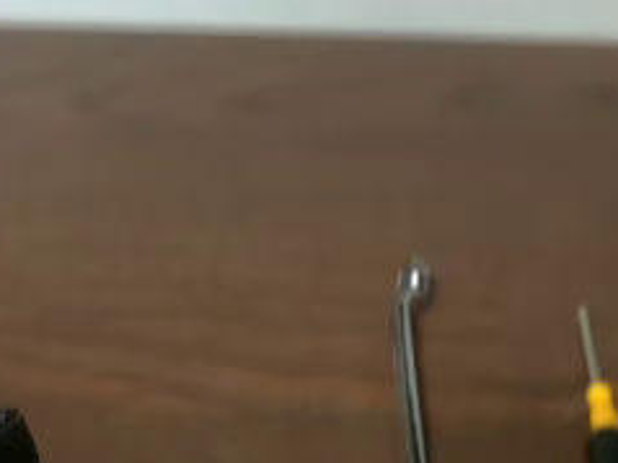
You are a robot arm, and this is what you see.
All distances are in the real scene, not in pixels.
Question: What distance separates pixel (347,422) from pixel (228,420)?
Answer: Approximately 4.6 cm.

Question: Can you tell me which is farther away, pixel (422,161) or pixel (99,24)?
Answer: Pixel (99,24).

Question: Please tell me the depth of pixel (244,347) as seen from the camera.
Answer: Approximately 36.2 cm.

Question: How much distance separates the camera from pixel (425,381)?
Answer: Approximately 34.0 cm.

